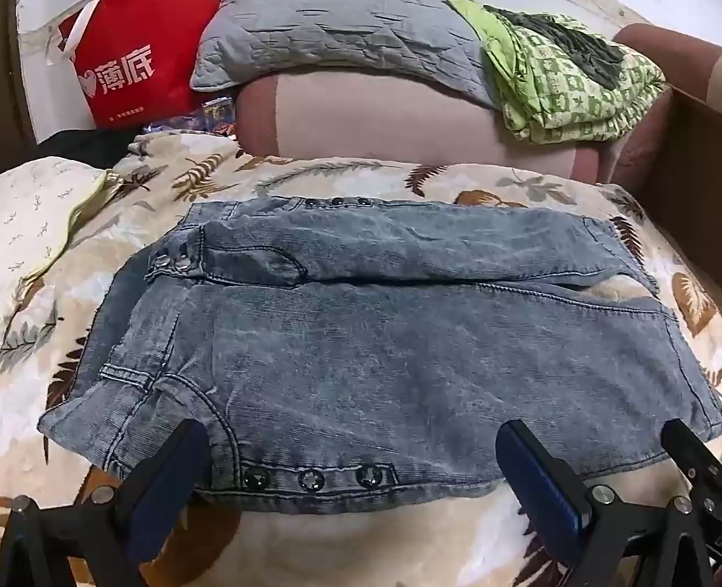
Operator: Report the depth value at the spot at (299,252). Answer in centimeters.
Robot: About 26.9 centimetres
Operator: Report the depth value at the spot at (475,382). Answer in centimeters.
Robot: About 22.7 centimetres
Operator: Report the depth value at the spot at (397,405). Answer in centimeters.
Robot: About 21.1 centimetres
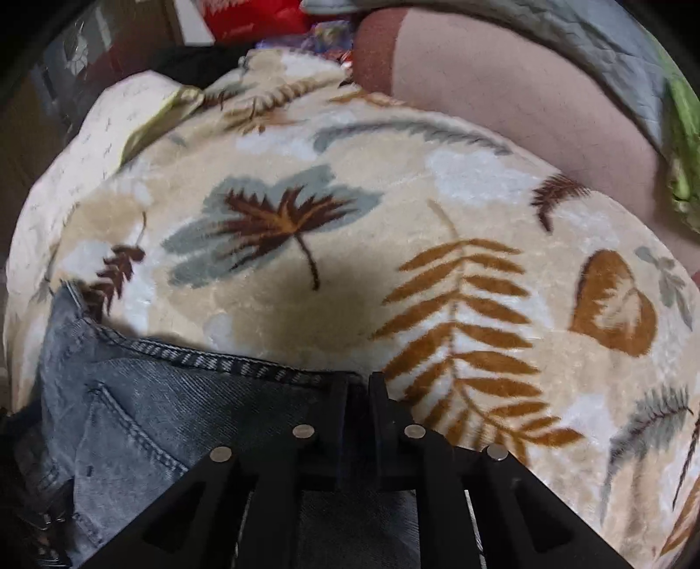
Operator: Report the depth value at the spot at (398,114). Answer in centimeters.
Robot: About 25.7 centimetres
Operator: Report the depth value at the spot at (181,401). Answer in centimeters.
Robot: About 10.4 centimetres
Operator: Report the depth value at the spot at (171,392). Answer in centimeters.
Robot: About 10.5 centimetres
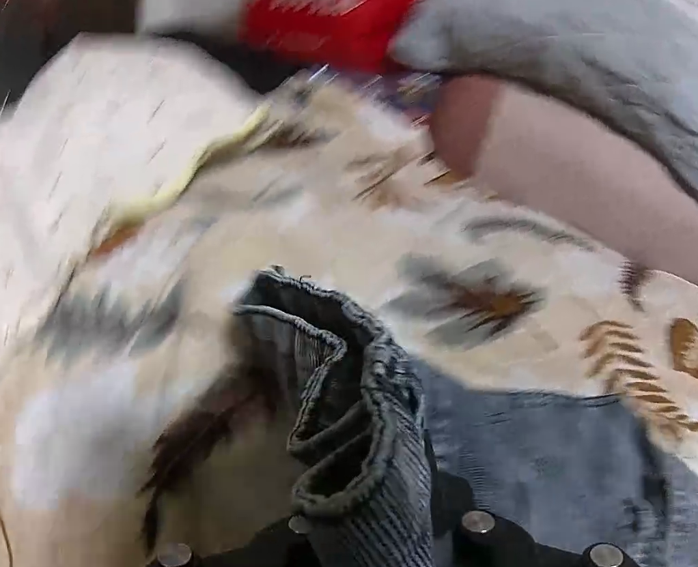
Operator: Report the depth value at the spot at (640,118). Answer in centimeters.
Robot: About 47.6 centimetres
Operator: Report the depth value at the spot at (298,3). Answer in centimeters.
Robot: About 52.0 centimetres
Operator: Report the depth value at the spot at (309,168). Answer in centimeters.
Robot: About 48.5 centimetres
